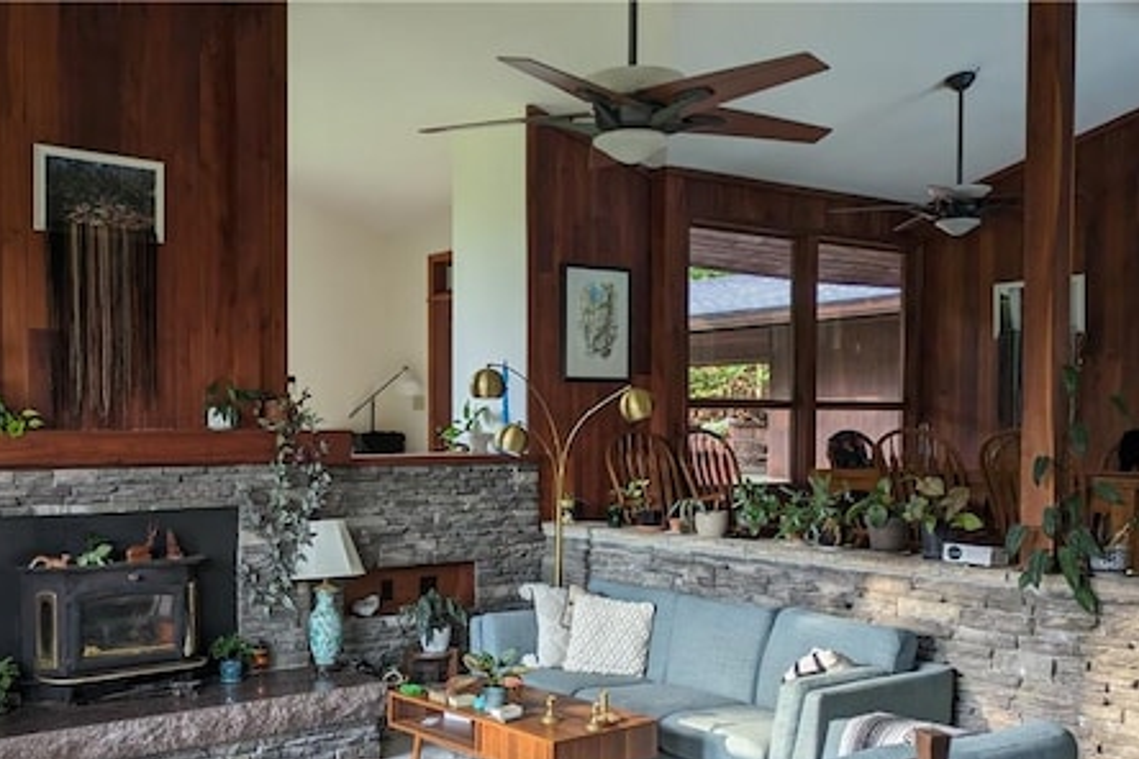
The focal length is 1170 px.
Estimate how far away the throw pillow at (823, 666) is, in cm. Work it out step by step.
Edges: (783, 676), (855, 665)
True size: about 30.5 cm
Apparent size = sqrt((855 - 783)^2 + (676 - 665)^2) = 73 px
Distance = focal length * true size / apparent size = 1170 * 30.5 / 73 = 488.8 cm
